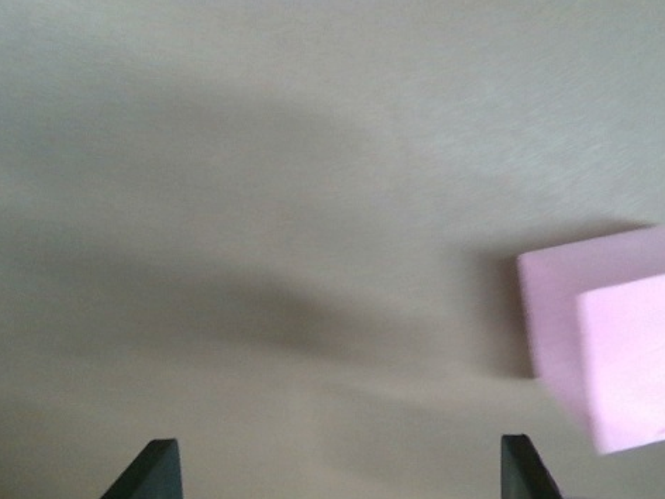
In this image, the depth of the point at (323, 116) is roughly 21 centimetres.
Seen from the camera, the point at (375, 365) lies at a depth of 24 centimetres.
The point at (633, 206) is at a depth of 22 centimetres.
